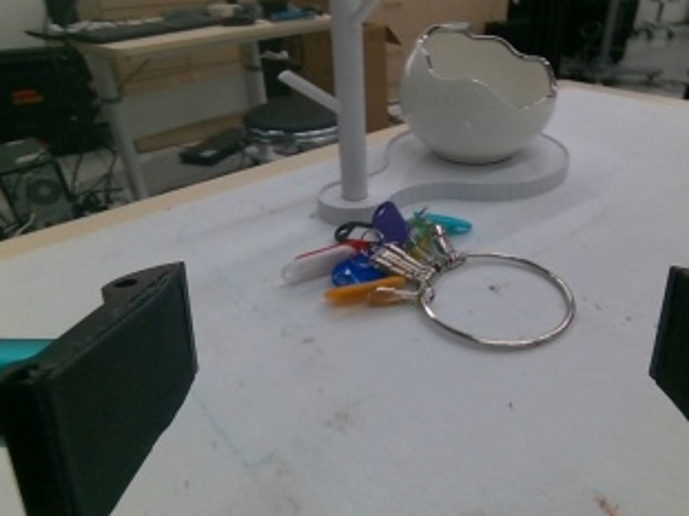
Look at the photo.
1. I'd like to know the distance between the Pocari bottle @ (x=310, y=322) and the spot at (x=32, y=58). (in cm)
Not found
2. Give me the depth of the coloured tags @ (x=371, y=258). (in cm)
~29.0 cm
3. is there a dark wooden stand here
No
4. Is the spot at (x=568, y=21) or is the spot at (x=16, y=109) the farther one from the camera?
The spot at (x=568, y=21)
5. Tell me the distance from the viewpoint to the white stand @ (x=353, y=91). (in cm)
~32.6 cm
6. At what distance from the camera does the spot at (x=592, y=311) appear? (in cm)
~25.9 cm
